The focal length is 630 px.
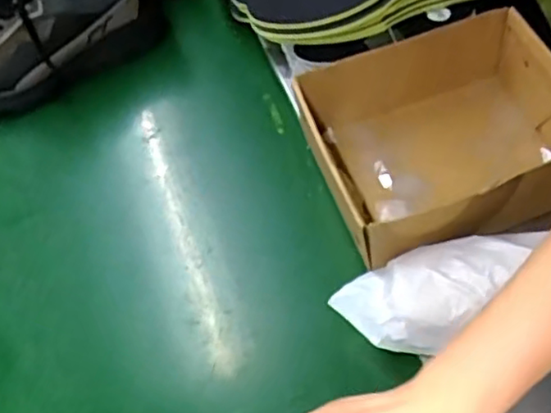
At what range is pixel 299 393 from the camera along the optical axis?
24.30 inches

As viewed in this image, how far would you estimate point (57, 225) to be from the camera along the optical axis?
76.6 cm

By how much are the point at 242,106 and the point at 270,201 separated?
0.151 metres

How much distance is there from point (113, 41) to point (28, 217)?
25.8 centimetres

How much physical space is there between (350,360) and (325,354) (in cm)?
2.7

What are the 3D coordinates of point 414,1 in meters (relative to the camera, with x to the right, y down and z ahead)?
(0.151, -0.220, 0.693)

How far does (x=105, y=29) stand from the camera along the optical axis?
0.869 m

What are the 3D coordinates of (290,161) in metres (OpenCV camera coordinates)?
(0.021, -0.052, 0.776)

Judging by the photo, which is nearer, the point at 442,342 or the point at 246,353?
the point at 442,342

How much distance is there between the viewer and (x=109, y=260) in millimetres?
738

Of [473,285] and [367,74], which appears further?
[367,74]

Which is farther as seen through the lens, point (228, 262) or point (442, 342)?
point (228, 262)

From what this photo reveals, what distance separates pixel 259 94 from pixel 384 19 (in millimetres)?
205

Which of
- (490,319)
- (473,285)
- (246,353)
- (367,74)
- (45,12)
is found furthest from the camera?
(45,12)

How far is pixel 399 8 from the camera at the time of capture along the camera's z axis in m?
0.693

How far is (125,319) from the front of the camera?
0.697 metres

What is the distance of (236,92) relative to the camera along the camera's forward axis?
2.759ft

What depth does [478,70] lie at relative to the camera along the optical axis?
73.4cm

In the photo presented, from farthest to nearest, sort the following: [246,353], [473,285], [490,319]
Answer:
1. [246,353]
2. [473,285]
3. [490,319]

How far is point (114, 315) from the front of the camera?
2.302 feet

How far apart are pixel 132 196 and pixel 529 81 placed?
18.73 inches

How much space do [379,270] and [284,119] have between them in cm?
28.3

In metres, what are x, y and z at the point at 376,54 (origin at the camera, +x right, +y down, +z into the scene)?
(0.110, -0.161, 0.687)
